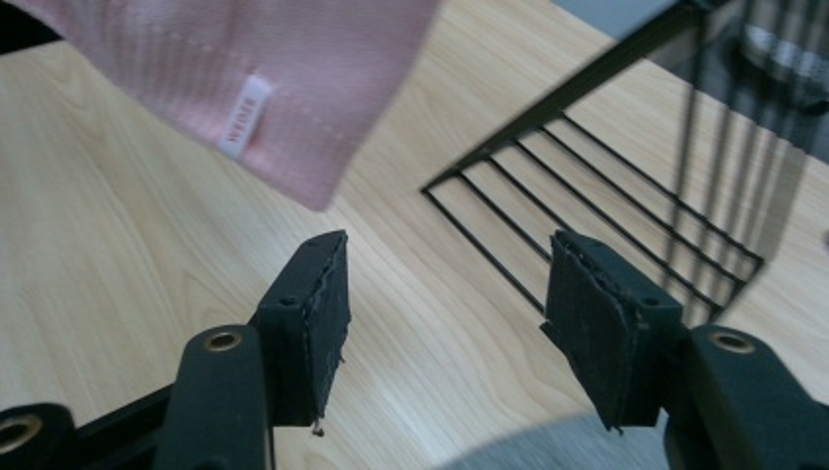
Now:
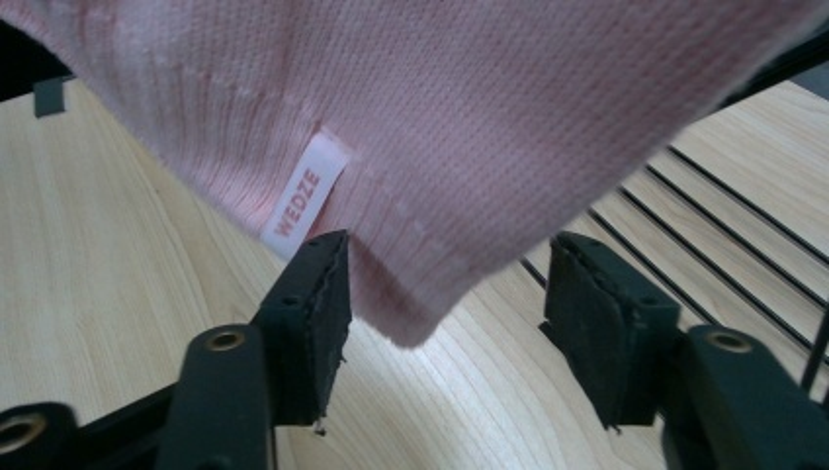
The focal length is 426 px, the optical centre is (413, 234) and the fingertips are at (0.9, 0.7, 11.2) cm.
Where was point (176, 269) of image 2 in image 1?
[124, 239]
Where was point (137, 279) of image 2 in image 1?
[83, 249]
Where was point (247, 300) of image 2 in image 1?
[198, 265]
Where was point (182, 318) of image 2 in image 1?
[134, 284]
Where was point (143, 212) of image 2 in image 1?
[85, 186]
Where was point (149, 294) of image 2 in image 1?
[97, 263]
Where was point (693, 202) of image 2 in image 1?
[595, 170]
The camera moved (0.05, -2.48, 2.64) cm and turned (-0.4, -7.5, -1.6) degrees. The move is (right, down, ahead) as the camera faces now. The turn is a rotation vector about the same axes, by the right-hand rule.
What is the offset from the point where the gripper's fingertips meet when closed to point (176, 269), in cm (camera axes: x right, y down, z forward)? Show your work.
Match in image 1: (124, 239)
Lens distortion: small
Corrected for the turn = (124, 239) rotated by (0.4, 7.5, 1.6) degrees = (199, 229)
Shift in y = 229 - 269 = -40 px
Pixels from centre = 229 - 234 = -5 px
Depth = (focal length * move down - pixels from centre * move ahead) / shift = (426 * (-2.48) - (-5) * 2.64) / (-40) = (-1056.48 - (-13.2)) / (-40) = -1043.28 / (-40) = 26.1 cm
Right of the camera = (x - centre x) * depth / focal length = (176 - 413) * 26.1 / 426 = -14.5 cm
Down from the camera = (y - centre y) * depth / focal length = (269 - 234) * 26.1 / 426 = 2.1 cm
Offset = (right, down, depth) - fingertips = (-14.5, 2.1, 26.1) - (0.9, 0.7, 11.2) = (-15.4, 1.4, 14.9) cm
If I closed now, would that point be between the fingertips? no
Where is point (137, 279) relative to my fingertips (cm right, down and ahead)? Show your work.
Match in image 1: (83, 249)
Lens distortion: small
Corrected for the turn = (83, 249) rotated by (0.4, 7.5, 1.6) degrees = (164, 237)
Shift in y = 237 - 279 = -42 px
Pixels from centre = 237 - 234 = 3 px
Depth = (focal length * move down - pixels from centre * move ahead) / shift = (426 * (-2.48) - 3 * 2.64) / (-42) = (-1056.48 - 7.92) / (-42) = -1064.4 / (-42) = 25.3 cm
Right of the camera: about -16.6 cm
Down from the camera: about 2.7 cm
Offset = (right, down, depth) - fingertips = (-16.6, 2.7, 25.3) - (0.9, 0.7, 11.2) = (-17.5, 2.0, 14.1) cm
If I closed now, would that point be between the fingertips? no
